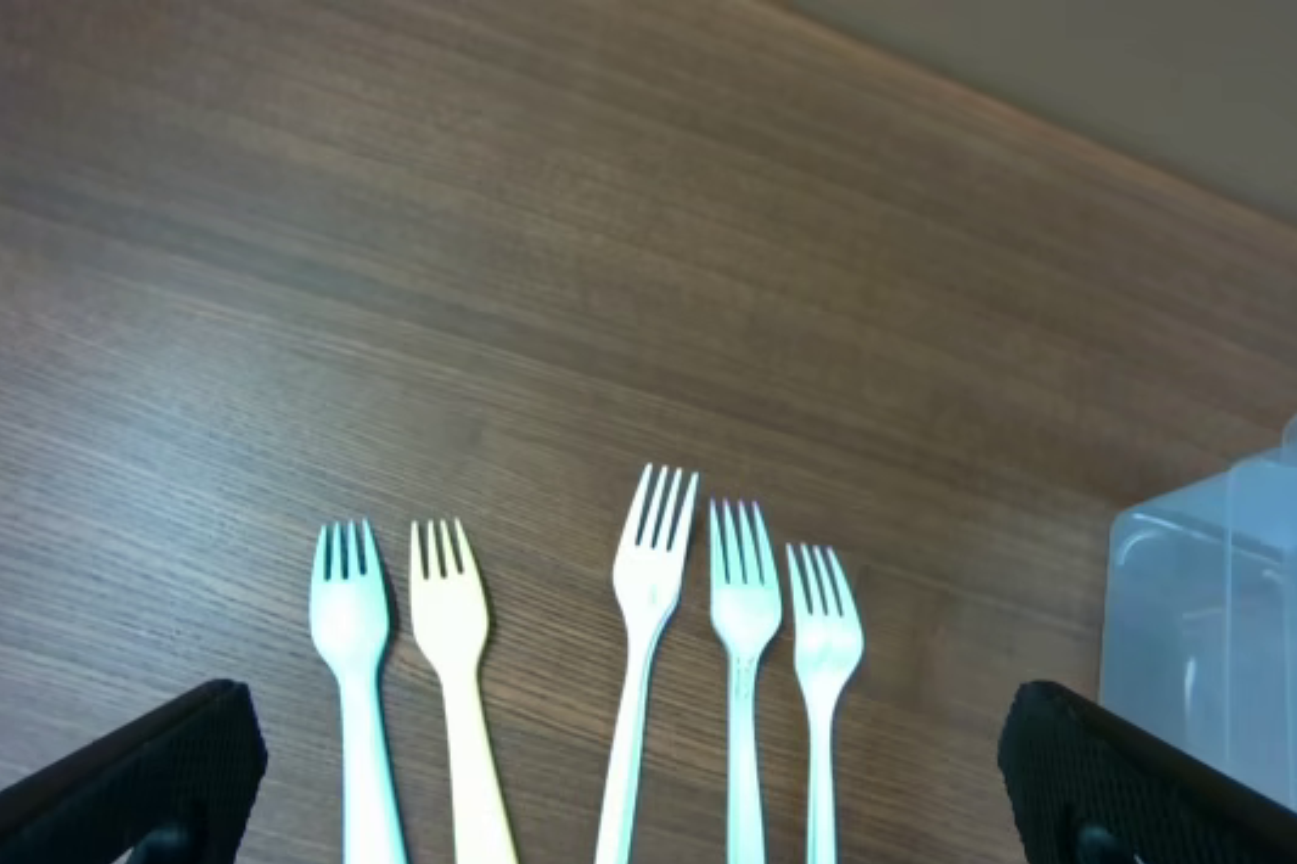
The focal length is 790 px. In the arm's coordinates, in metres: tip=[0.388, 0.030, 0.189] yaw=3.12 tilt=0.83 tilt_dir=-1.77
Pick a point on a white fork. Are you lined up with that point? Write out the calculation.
White fork: pixel (655, 534)
Spot straight below the gripper: (527, 727)
Offset right in the picture ~ 0.046 m
Offset up in the picture ~ 0.072 m
Picture right, in the arm's axes = (cos(yaw), sin(yaw)) = (cos(3.12), sin(3.12)) = (-1.000, 0.022)
Picture up, in the arm's axes = (-sin(yaw), cos(yaw)) = (-0.022, -1.000)
Move = offset right * picture right + offset up * picture up = 0.046 * (-1.000, 0.022) + 0.072 * (-0.022, -1.000) = (-0.048, -0.071) m
Target = tip + move = (0.388, 0.030) + (-0.048, -0.071) = (0.340, -0.041) m
Length of the move = sqrt((-0.048)**2 + (-0.071)**2) = 0.086 m
Lined up (within 0.02 m)? 0.086 >= 0.02, so no
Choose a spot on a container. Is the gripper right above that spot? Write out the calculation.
Container: pixel (1261, 560)
Spot straight below the gripper: (527, 727)
Offset right in the picture ~ 0.245 m
Offset up in the picture ~ 0.054 m
Picture right, in the arm's axes = (cos(yaw), sin(yaw)) = (cos(3.12), sin(3.12)) = (-1.000, 0.022)
Picture up, in the arm's axes = (-sin(yaw), cos(yaw)) = (-0.022, -1.000)
Move = offset right * picture right + offset up * picture up = 0.245 * (-1.000, 0.022) + 0.054 * (-0.022, -1.000) = (-0.246, -0.049) m
Target = tip + move = (0.388, 0.030) + (-0.246, -0.049) = (0.142, -0.019) m
Length of the move = sqrt((-0.246)**2 + (-0.049)**2) = 0.251 m
Lined up (within 0.02 m)? 0.251 >= 0.02, so no
